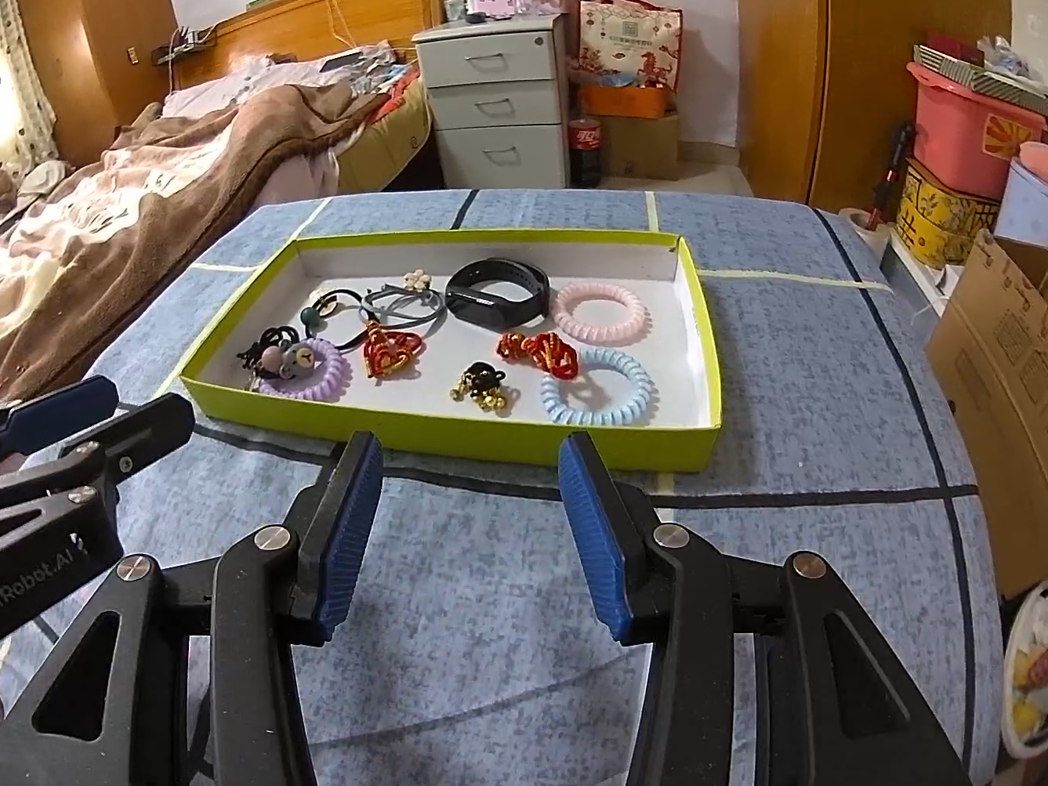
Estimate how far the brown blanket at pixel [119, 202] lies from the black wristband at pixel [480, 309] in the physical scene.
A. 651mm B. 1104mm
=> B.
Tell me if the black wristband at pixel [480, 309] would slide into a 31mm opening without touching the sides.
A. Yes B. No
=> B.
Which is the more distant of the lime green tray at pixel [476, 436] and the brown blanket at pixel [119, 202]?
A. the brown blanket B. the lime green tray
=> A.
